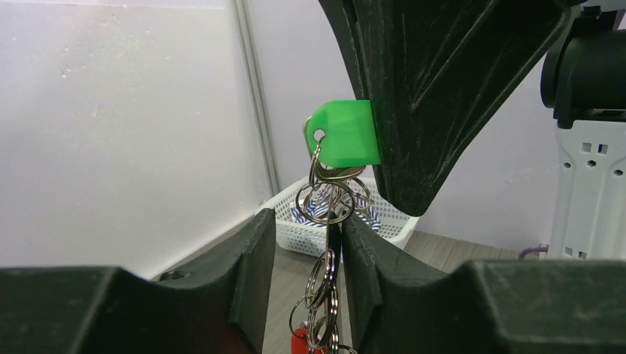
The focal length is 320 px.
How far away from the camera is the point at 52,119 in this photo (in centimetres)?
58.3

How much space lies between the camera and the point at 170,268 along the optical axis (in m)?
0.792

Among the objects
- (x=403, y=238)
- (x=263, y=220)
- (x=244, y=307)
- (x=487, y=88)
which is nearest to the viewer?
(x=244, y=307)

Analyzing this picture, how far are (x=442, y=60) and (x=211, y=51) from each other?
836 mm

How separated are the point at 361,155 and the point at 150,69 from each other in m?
0.749

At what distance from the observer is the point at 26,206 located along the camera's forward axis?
567 millimetres

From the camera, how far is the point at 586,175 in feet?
0.917

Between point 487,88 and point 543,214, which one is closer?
point 487,88

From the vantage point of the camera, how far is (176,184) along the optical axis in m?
0.792

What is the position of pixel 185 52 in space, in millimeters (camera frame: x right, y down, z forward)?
(-307, -306, 766)

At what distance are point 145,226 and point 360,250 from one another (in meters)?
0.768

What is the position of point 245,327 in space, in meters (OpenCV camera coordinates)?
(-0.018, 0.039, 0.084)

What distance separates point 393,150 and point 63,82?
710 millimetres

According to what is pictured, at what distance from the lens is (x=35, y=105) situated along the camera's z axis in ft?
1.839

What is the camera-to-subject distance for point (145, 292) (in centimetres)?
4.0

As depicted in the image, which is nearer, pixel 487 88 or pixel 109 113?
pixel 487 88

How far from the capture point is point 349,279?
11.6 centimetres

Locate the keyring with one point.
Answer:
[328, 203]
